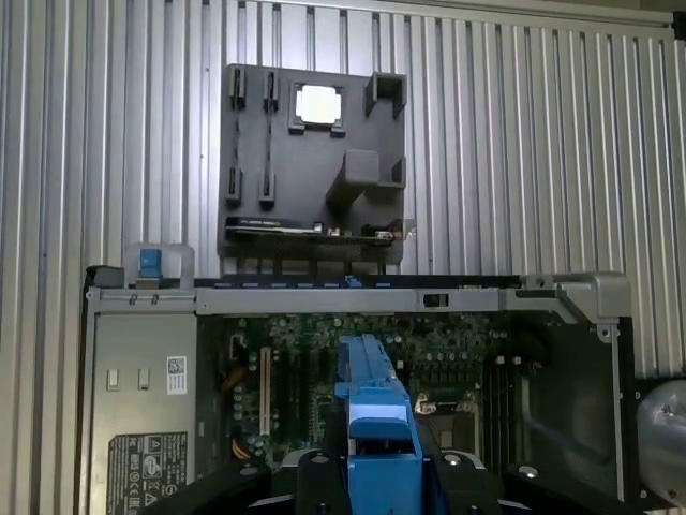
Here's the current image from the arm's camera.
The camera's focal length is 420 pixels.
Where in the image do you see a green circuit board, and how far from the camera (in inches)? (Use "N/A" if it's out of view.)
(x=306, y=359), 18 inches
